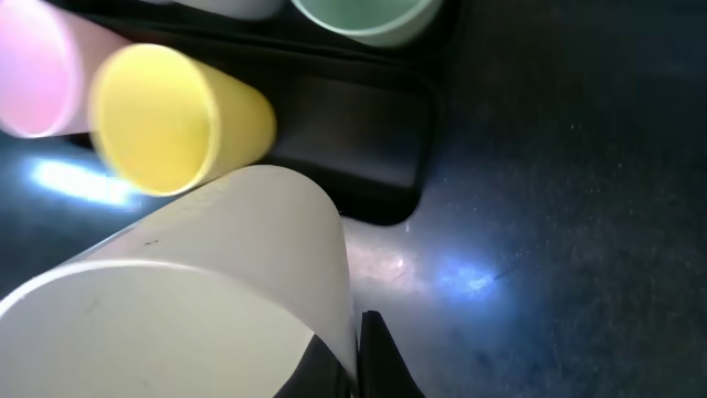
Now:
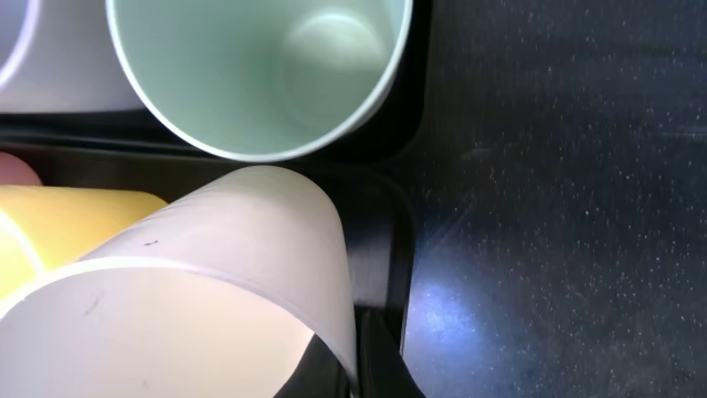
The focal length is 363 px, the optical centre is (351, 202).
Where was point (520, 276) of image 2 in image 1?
[516, 172]
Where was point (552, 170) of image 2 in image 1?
[550, 92]
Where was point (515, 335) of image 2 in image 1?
[506, 217]
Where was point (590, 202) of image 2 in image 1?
[575, 119]
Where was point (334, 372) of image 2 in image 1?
on the gripper
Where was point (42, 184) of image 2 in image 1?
hidden
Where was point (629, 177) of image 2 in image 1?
[607, 101]
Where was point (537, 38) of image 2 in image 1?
out of view
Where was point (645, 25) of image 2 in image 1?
out of view
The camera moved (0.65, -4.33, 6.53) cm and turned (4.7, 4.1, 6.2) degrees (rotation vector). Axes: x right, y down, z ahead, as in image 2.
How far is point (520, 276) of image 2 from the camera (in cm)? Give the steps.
In image 1: (516, 172)
Lens distortion: small
Without the rotation = (516, 172) rotated by (-4.7, -4.1, -6.2) degrees = (482, 187)
Shift in y = 187 - 276 = -89 px
Pixels from centre = 187 - 202 = -15 px
Depth = (focal length · move down - pixels from centre · move ahead) / shift = (363 · (-4.33) - (-15) · 6.53) / (-89) = (-1571.79 - (-97.95)) / (-89) = -1473.84 / (-89) = 16.6 cm
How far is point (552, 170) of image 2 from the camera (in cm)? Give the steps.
In image 1: (550, 92)
Lens distortion: small
Without the rotation = (550, 92) rotated by (-4.7, -4.1, -6.2) degrees = (503, 109)
Shift in y = 109 - 170 = -61 px
Pixels from centre = 109 - 202 = -93 px
Depth = (focal length · move down - pixels from centre · move ahead) / shift = (363 · (-4.33) - (-93) · 6.53) / (-61) = (-1571.79 - (-607.29)) / (-61) = -964.5 / (-61) = 15.8 cm
